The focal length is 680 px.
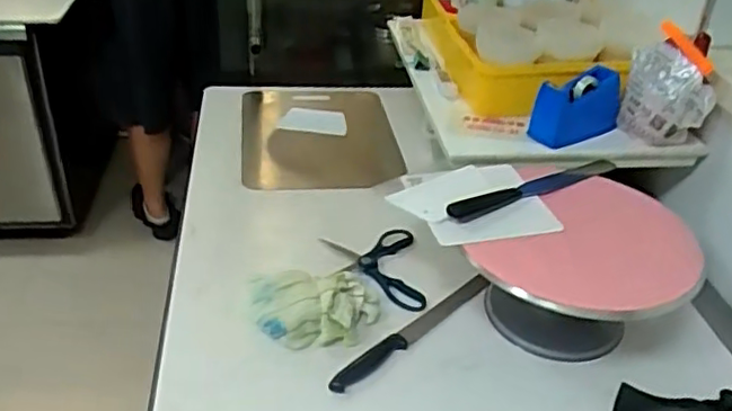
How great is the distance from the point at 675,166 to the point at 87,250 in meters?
1.753

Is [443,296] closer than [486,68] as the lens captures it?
Yes

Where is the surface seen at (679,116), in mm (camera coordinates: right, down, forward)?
(437, -125, 979)

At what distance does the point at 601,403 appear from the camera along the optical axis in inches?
31.29

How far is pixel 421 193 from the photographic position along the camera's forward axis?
88.0 centimetres

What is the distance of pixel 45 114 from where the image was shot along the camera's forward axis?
209.4 centimetres

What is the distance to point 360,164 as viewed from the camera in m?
1.365

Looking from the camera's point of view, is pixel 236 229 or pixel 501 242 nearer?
pixel 501 242

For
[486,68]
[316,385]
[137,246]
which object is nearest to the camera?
[316,385]

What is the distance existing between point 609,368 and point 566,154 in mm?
320

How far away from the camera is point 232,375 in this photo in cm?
80.6

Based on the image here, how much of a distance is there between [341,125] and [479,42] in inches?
15.70

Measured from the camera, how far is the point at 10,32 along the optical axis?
1839 mm

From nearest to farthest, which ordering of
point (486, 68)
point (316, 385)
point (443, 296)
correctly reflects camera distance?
point (316, 385), point (443, 296), point (486, 68)

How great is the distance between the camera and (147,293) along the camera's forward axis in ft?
6.113

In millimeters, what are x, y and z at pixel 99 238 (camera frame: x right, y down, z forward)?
(-890, 109, 2241)

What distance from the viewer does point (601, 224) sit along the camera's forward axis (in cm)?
84.3

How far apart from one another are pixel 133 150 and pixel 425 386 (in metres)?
1.807

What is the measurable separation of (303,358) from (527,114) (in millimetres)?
510

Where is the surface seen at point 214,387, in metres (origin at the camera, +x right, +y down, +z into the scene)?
(-0.177, 0.213, 0.793)

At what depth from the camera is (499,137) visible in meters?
1.058

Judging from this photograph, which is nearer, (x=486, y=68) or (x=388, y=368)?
(x=388, y=368)

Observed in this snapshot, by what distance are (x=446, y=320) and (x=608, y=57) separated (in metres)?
0.487
